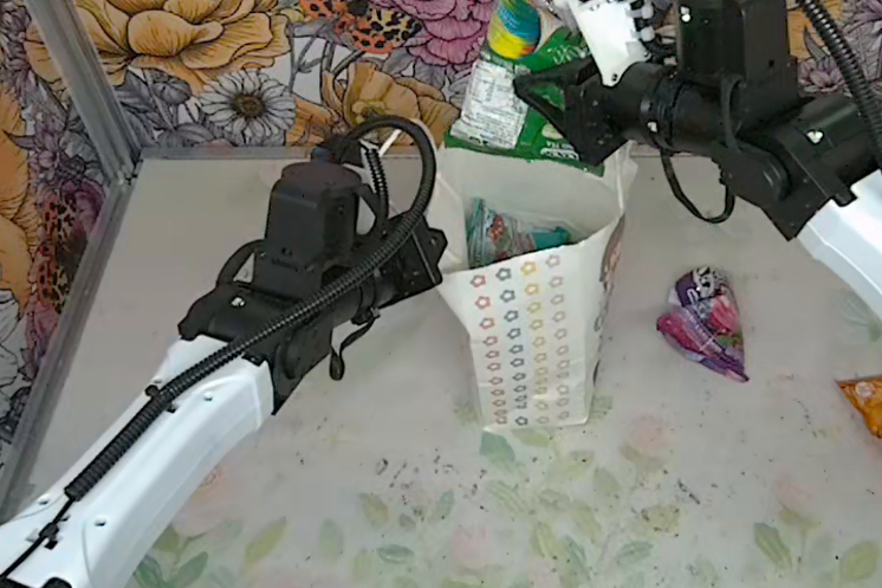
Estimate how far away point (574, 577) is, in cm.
87.5
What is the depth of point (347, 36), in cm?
113.0
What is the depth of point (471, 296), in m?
0.79
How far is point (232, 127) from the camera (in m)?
1.25
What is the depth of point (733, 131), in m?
0.55
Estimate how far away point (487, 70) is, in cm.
71.4
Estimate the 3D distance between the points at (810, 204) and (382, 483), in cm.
58.1
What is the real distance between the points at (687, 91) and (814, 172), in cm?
12.5
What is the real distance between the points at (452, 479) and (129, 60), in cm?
68.0
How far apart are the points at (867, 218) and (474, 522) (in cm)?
56.0
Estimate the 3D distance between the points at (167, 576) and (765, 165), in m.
0.70
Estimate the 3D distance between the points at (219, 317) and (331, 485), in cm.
41.4
